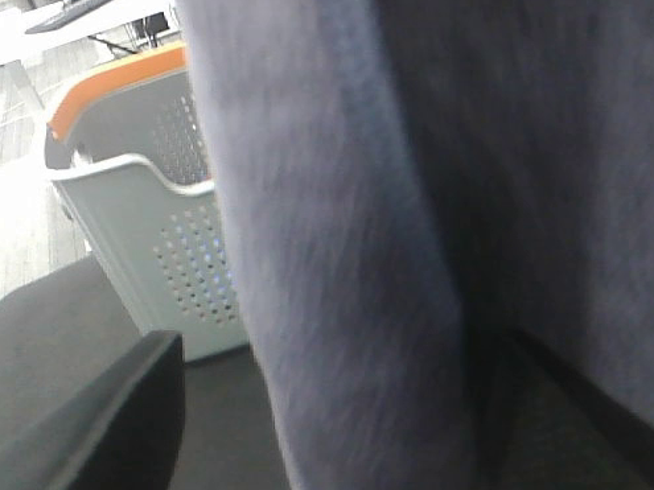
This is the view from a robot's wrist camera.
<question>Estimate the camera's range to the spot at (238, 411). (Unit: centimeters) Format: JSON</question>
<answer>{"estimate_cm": 49.2}</answer>
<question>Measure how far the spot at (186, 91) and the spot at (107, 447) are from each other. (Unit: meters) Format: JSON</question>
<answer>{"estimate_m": 0.623}</answer>
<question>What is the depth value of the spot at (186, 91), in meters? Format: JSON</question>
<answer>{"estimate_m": 0.671}</answer>
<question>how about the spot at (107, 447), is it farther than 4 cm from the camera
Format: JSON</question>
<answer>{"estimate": true}</answer>
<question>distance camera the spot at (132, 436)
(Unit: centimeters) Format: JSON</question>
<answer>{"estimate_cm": 9.5}</answer>
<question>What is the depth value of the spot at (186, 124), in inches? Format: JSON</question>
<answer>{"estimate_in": 27.0}</answer>
